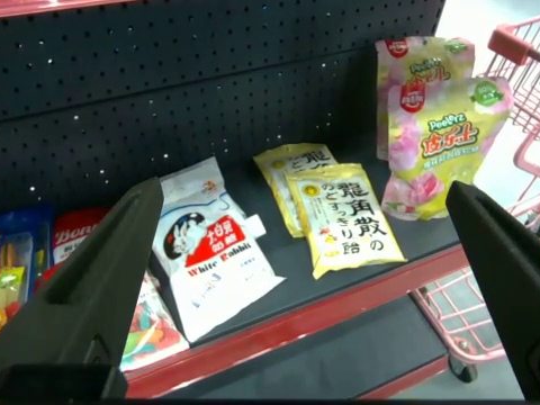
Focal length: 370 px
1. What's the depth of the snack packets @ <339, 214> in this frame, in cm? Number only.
52.8
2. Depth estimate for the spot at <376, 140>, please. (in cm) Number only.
66.8
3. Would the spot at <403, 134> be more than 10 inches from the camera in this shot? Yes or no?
Yes.
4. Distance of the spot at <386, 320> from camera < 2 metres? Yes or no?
Yes.
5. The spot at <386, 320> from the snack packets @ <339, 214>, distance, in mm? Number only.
445
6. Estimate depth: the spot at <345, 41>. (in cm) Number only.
56.0
